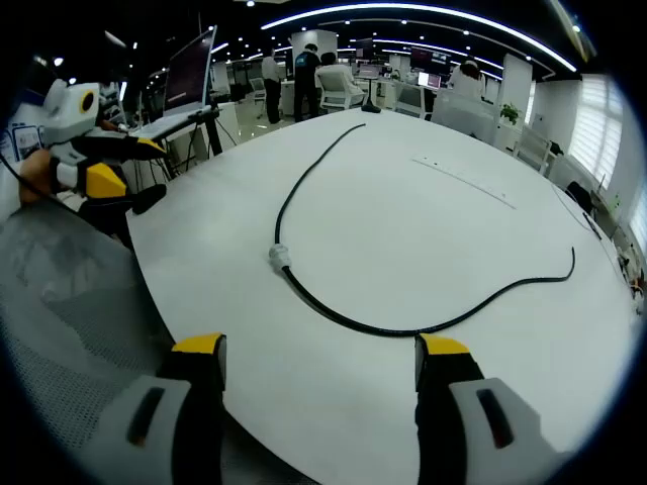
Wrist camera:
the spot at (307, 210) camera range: 397 millimeters
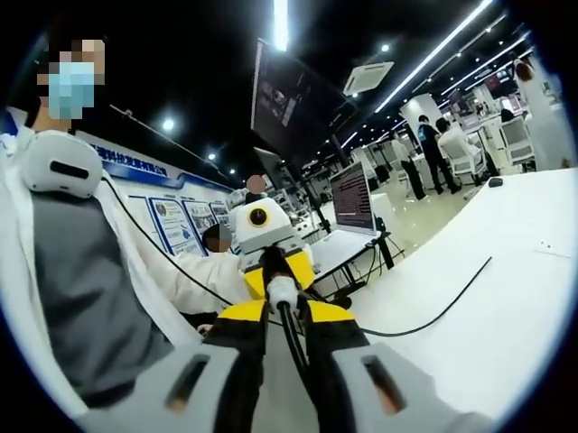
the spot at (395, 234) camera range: 2017 millimeters
